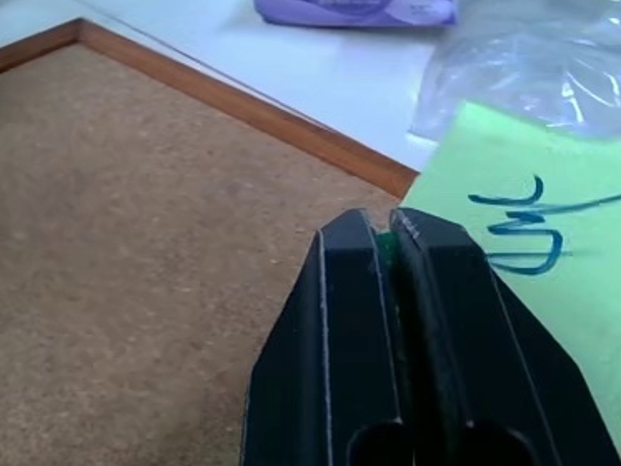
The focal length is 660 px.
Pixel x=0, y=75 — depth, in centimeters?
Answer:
30.8 cm
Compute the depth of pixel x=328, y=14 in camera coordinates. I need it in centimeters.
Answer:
37.0 cm
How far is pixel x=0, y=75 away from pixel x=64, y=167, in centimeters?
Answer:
8.3 cm
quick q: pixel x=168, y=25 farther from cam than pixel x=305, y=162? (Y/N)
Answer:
Y
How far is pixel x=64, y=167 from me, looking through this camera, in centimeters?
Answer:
26.2 cm
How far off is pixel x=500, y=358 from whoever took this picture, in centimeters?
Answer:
6.5 cm
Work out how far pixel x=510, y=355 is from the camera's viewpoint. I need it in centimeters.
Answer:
6.6 cm
